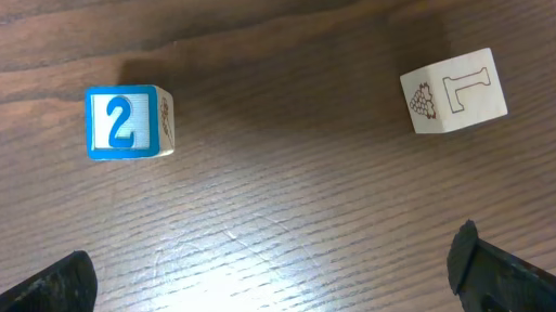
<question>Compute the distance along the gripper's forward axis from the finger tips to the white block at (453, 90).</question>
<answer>8 centimeters</answer>
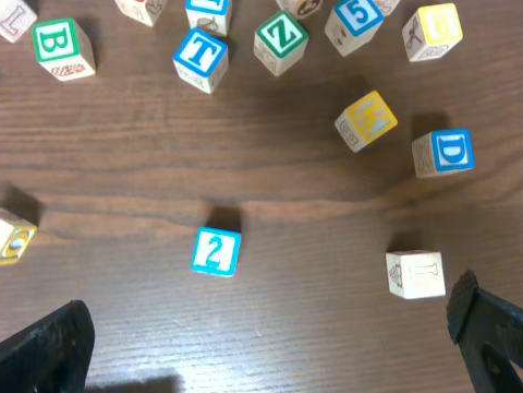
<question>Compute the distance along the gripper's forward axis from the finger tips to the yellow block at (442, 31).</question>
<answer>23 centimeters</answer>
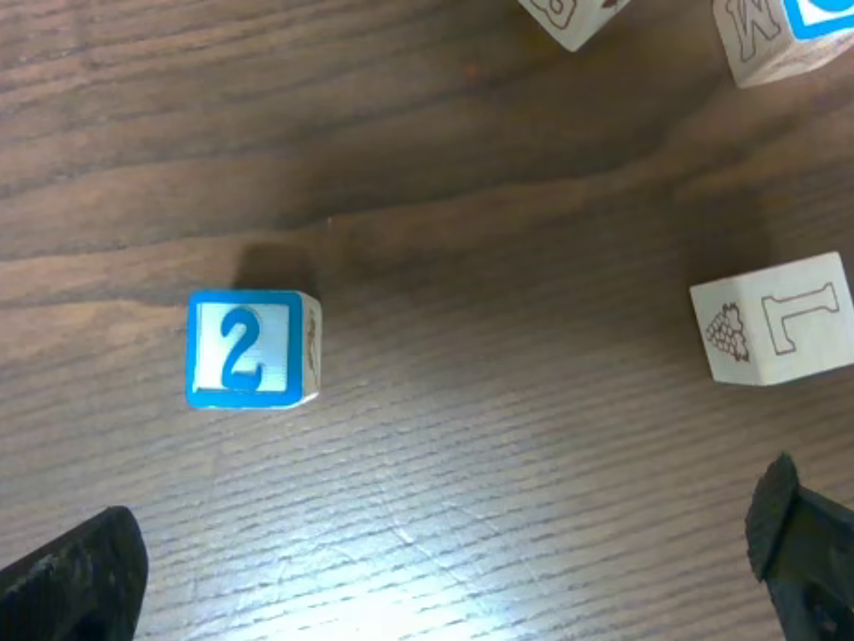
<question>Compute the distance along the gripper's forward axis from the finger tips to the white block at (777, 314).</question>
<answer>8 centimeters</answer>
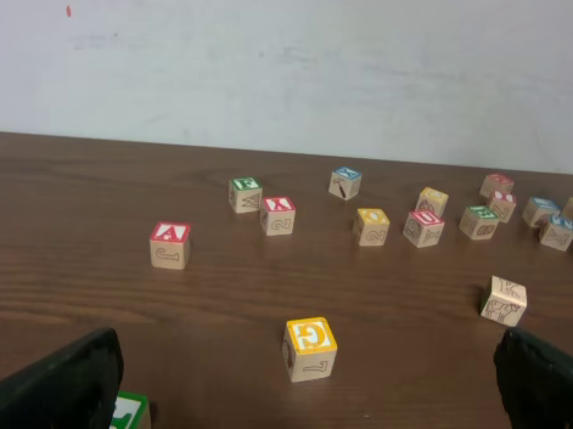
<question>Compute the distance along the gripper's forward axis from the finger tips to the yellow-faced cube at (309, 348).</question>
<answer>13 centimeters</answer>
